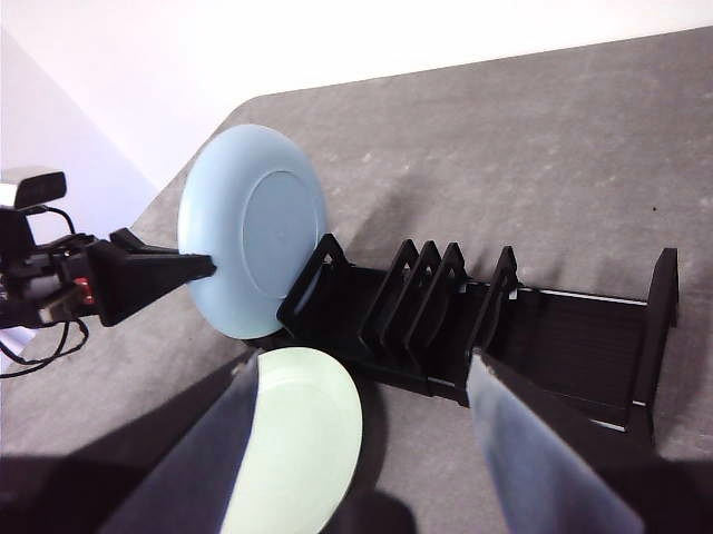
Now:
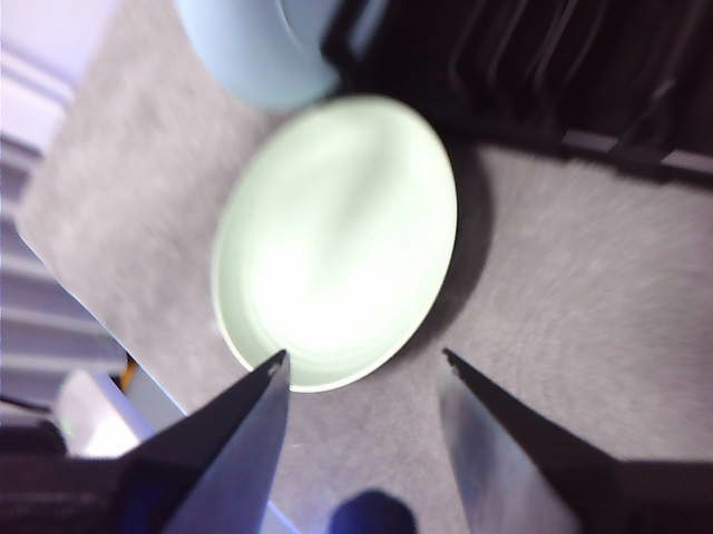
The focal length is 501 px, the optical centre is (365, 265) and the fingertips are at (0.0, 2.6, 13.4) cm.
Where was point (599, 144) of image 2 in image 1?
[447, 383]
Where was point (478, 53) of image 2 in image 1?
[375, 328]
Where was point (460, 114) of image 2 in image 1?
[365, 362]
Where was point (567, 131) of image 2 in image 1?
[428, 377]
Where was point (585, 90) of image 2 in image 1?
[439, 352]
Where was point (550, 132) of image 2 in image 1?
[419, 376]
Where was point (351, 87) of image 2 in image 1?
[290, 341]
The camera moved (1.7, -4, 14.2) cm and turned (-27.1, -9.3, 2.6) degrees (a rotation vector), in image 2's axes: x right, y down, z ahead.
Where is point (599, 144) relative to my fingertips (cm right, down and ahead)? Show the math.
In image 1: (447, 383)
Lens distortion: small
Corrected for the turn = (447, 383) rotated by (27.1, 9.3, -2.6) degrees = (536, 135)
Shift in x = 536 - 599 = -63 px
Pixels from centre = 536 - 365 = 171 px
Depth = (focal length * move right - pixels from centre * move ahead) / shift = (501 * 1.7 - 171 * 14.2) / (-63) = (851.7 - 2428.2) / (-63) = -1576.5 / (-63) = 25.0 cm
Right of the camera = (x - centre x) * depth / focal length = (599 - 365) * 25.0 / 501 = 11.7 cm
Down from the camera = (y - centre y) * depth / focal length = (144 - 265) * 25.0 / 501 = -6.0 cm
Offset = (right, down, depth) - fingertips = (11.7, -6.0, 25.0) - (0.0, 2.6, 13.4) = (11.7, -8.6, 11.6) cm
Between the fingers? no
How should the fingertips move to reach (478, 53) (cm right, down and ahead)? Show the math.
In image 1: (375, 328)
Lens distortion: small
Corrected for the turn = (375, 328) rotated by (27.1, 9.3, -2.6) degrees = (459, 79)
Shift in y = 79 - 53 = 26 px
Pixels from centre = 79 - 265 = -186 px
Depth = (focal length * move down - pixels from centre * move ahead) / shift = (501 * (-4) - (-186) * 14.2) / 26 = (-2004 - (-2641.2)) / 26 = 637.2 / 26 = 24.5 cm
Right of the camera = (x - centre x) * depth / focal length = (478 - 365) * 24.5 / 501 = 5.5 cm
Down from the camera = (y - centre y) * depth / focal length = (53 - 265) * 24.5 / 501 = -10.4 cm
Offset = (right, down, depth) - fingertips = (5.5, -10.4, 24.5) - (0.0, 2.6, 13.4) = (5.5, -13.0, 11.1) cm
Between the fingers? no
